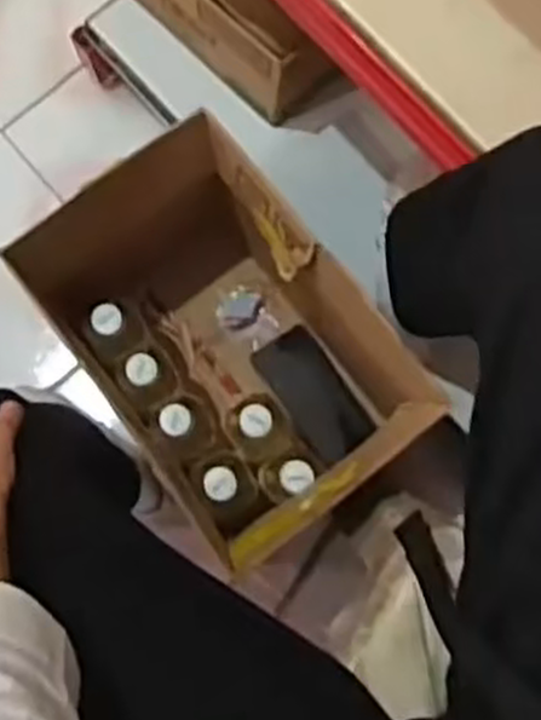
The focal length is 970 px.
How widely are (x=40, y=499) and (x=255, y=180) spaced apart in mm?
375

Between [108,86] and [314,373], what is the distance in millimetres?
483

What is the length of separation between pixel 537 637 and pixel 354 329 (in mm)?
418

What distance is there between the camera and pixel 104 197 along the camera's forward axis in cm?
84.9

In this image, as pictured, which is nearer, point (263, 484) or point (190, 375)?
point (263, 484)

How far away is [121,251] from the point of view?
917mm

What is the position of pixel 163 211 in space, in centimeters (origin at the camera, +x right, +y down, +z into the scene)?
(-10.3, -14.4, 92.4)

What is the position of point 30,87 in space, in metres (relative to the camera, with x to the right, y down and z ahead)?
(-0.302, -0.342, 1.173)

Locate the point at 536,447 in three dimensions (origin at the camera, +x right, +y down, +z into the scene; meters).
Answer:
(0.148, 0.047, 0.566)

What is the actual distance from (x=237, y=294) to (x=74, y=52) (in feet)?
1.258

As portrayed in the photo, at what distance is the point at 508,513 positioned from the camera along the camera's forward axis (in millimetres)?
571

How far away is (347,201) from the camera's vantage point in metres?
1.185

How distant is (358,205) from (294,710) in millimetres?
697

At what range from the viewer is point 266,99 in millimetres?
995

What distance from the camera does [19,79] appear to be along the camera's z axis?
1174mm

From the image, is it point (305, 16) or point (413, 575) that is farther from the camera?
point (305, 16)

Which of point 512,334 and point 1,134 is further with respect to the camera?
point 1,134

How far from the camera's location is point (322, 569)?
0.974 meters

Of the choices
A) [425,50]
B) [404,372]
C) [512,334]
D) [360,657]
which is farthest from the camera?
[404,372]

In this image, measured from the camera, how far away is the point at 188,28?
0.992 meters

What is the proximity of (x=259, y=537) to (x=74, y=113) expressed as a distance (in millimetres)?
609

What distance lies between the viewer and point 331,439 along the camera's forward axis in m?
1.377

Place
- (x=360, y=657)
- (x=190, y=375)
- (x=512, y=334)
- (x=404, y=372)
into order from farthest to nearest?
(x=190, y=375), (x=404, y=372), (x=360, y=657), (x=512, y=334)
